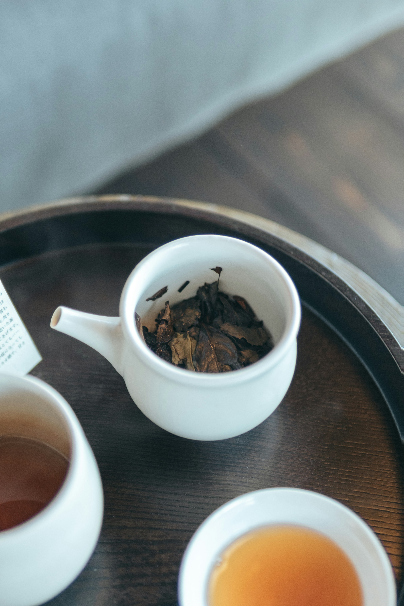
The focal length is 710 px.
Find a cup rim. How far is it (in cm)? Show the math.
Position in the image: (183, 372)
Opposite edges: (119, 312), (297, 332)
Apparent size = sqrt((297 - 119)**2 + (332 - 312)**2) = 179 px
True size ~ 7.7 cm
Distance = focal length * true size / apparent size = 710 * 7.7 / 179 = 30.5 cm
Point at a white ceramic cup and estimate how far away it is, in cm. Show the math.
Position in the image: (183, 386)
Opposite edges: (51, 324), (294, 344)
Apparent size = sqrt((294 - 51)**2 + (344 - 324)**2) = 244 px
True size ~ 11.2 cm
Distance = focal length * true size / apparent size = 710 * 11.2 / 244 = 32.6 cm
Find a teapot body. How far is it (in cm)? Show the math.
Position in the image: (207, 399)
Opposite edges: (132, 397), (282, 399)
Apparent size = sqrt((282 - 132)**2 + (399 - 397)**2) = 150 px
True size ~ 6.6 cm
Distance = focal length * true size / apparent size = 710 * 6.6 / 150 = 31.2 cm
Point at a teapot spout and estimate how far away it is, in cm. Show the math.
Position in the image: (92, 332)
Opposite edges: (54, 310), (122, 350)
Apparent size = sqrt((122 - 54)**2 + (350 - 310)**2) = 79 px
True size ~ 3.7 cm
Distance = focal length * true size / apparent size = 710 * 3.7 / 79 = 33.3 cm
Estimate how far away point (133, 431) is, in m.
0.36
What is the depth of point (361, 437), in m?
0.35
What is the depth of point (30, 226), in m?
0.42
